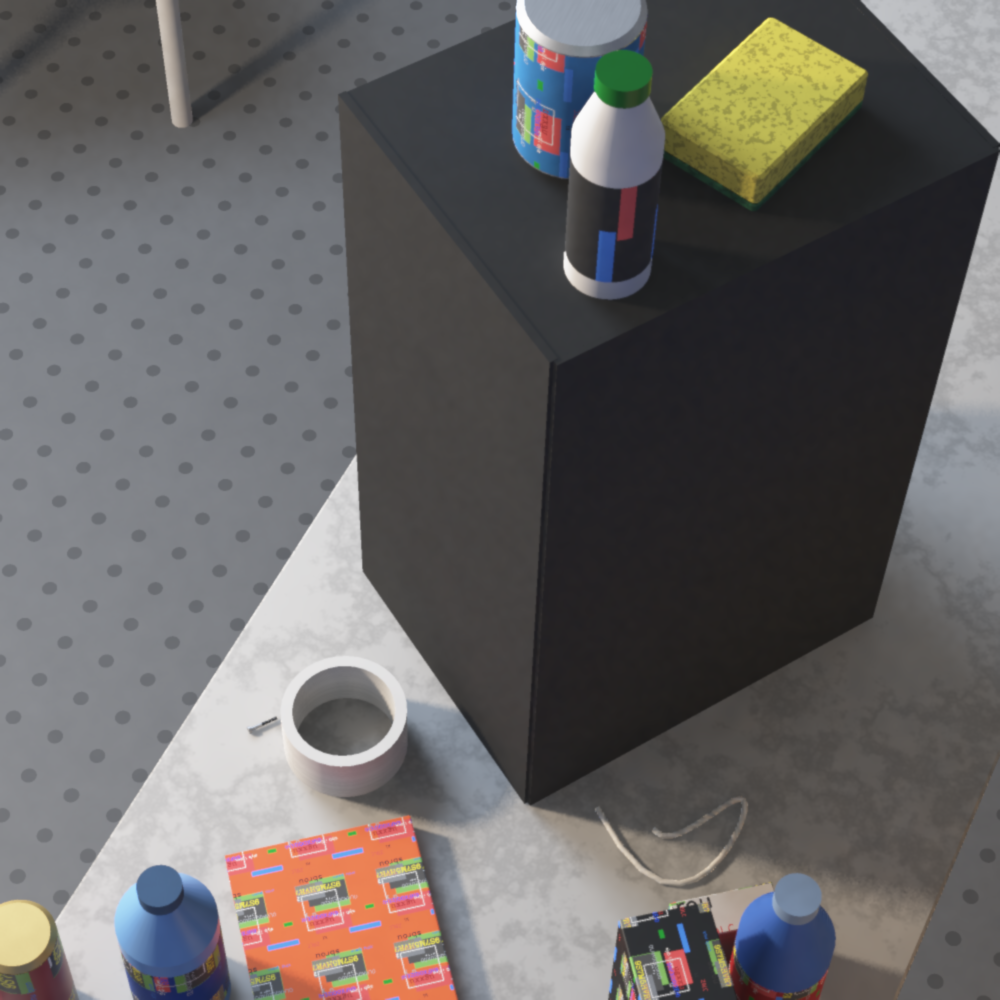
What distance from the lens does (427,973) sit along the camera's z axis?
1728 millimetres

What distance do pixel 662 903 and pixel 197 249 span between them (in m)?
1.626

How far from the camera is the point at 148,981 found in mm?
1645

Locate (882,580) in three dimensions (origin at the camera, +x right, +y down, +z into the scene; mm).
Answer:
(291, 61, 1876)

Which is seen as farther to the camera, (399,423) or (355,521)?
(355,521)

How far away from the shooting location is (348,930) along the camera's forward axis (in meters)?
1.745

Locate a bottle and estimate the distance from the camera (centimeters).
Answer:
(783, 944), 158.4 centimeters

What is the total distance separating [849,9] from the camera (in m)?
1.545

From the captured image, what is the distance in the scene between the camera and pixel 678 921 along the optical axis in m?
1.575

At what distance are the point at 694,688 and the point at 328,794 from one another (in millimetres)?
282

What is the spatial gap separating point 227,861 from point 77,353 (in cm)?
143.5

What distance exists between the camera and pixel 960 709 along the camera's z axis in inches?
73.87

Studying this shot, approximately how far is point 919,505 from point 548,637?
47.3 centimetres

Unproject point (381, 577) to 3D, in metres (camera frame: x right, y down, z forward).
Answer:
(-0.091, 0.060, 1.895)

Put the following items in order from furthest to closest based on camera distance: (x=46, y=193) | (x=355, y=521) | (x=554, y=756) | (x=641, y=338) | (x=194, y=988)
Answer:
1. (x=46, y=193)
2. (x=355, y=521)
3. (x=554, y=756)
4. (x=194, y=988)
5. (x=641, y=338)

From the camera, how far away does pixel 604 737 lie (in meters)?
1.805

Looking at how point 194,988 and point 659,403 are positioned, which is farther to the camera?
point 194,988

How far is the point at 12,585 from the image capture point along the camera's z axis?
2901 millimetres
